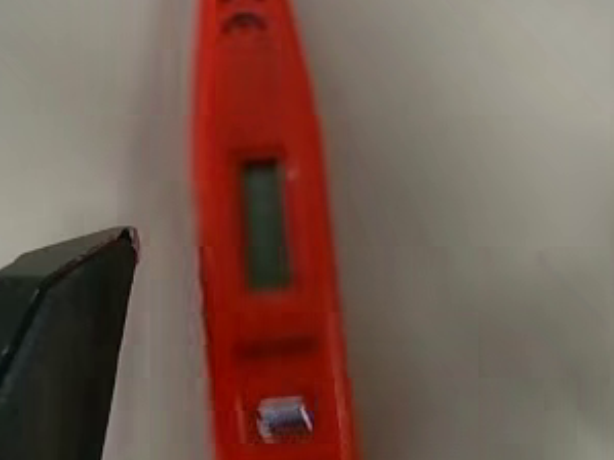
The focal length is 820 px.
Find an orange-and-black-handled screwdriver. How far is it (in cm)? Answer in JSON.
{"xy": [280, 389], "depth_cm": 9.3}
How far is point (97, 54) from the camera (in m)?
0.111
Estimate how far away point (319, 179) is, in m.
0.100
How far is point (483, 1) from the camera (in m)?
0.114
